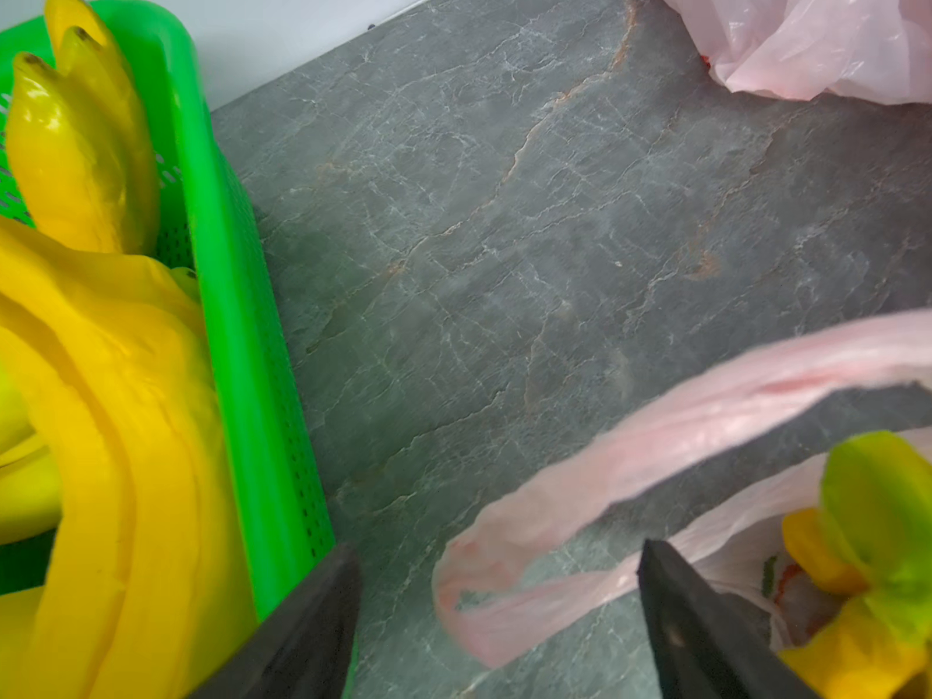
**Question:** What's the straight-line gap from fingertip to the bright green perforated plastic basket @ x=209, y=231 (metres)?
**Answer:** 0.141 meters

**Question:** How far is the bag @ x=892, y=52 from the fingertips, broken down into sideways, up-down and forward-back (metres)?
**Answer:** 0.203 meters to the right / 0.122 meters up / 0.177 meters forward

